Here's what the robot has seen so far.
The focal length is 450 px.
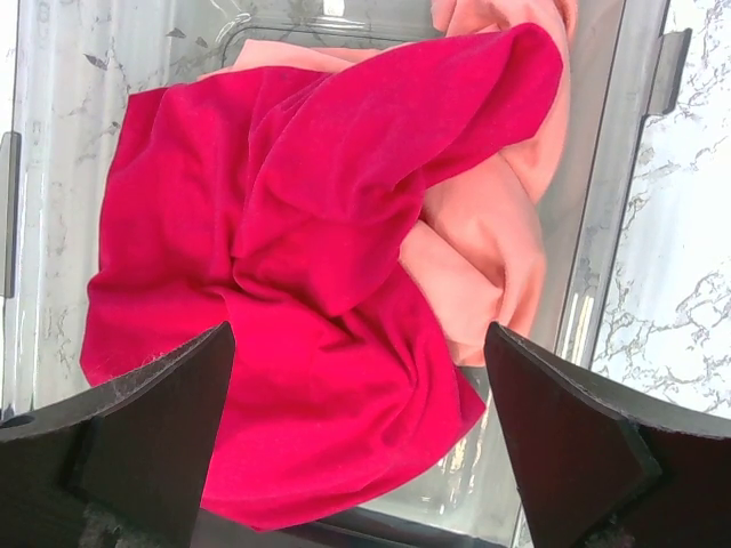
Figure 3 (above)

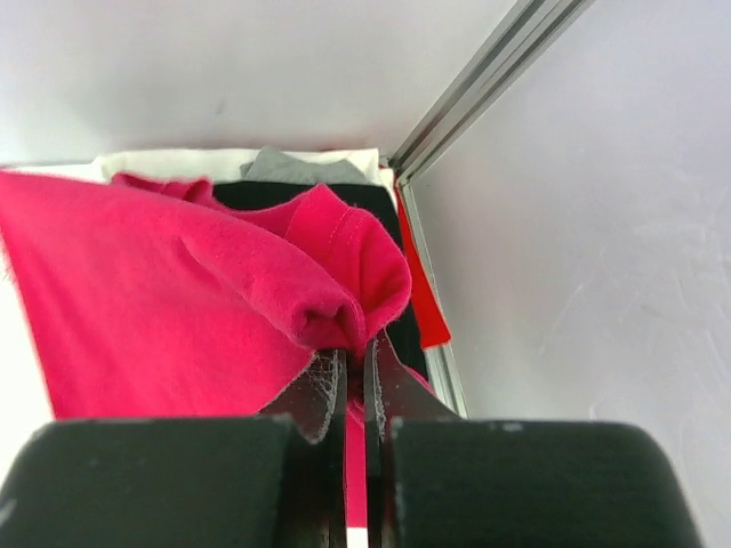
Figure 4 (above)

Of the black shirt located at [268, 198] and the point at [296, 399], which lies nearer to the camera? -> The point at [296, 399].
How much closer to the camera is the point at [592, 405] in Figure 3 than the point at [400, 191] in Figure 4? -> 47.5 cm.
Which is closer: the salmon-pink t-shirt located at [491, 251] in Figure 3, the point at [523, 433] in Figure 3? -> The point at [523, 433] in Figure 3.
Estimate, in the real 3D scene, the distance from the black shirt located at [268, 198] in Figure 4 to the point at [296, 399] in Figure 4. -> 28.3 cm.
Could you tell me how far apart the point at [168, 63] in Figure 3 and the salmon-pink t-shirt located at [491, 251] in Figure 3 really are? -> 25.8 cm.
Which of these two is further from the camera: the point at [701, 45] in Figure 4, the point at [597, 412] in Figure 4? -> The point at [597, 412] in Figure 4.
